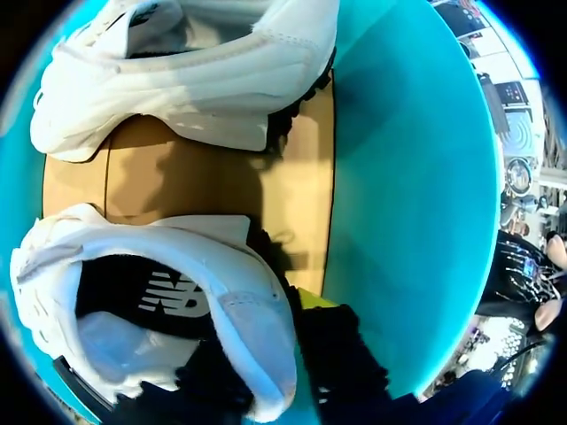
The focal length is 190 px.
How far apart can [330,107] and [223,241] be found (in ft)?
0.487

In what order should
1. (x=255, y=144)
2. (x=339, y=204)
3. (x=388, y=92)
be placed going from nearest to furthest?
(x=388, y=92), (x=255, y=144), (x=339, y=204)

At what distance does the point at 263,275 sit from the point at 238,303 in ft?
0.083

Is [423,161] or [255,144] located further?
[255,144]

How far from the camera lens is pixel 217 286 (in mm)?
65

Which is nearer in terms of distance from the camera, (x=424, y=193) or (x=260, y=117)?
(x=424, y=193)

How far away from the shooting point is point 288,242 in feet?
0.510

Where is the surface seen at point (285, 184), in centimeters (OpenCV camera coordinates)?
(0.3, -2.6, 15.0)

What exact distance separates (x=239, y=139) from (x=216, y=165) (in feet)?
0.095

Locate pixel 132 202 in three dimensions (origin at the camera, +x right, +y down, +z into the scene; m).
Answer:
(-0.125, -0.012, 0.120)

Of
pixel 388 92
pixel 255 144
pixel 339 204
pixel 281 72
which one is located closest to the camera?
pixel 281 72

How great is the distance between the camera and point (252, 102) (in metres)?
0.082

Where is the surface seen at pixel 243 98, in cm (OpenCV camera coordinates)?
(-1.9, -5.8, 7.7)

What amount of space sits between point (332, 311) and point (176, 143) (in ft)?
0.513

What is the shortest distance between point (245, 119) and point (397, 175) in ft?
0.314

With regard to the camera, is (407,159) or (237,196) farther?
(237,196)

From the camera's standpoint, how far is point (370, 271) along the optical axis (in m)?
0.107

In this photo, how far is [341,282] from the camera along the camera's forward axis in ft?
0.459

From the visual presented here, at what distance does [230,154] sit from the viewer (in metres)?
0.137

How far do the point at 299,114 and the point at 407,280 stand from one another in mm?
148

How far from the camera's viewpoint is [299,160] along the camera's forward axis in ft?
0.495

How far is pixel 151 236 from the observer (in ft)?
0.225

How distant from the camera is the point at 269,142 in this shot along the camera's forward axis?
13.4 centimetres
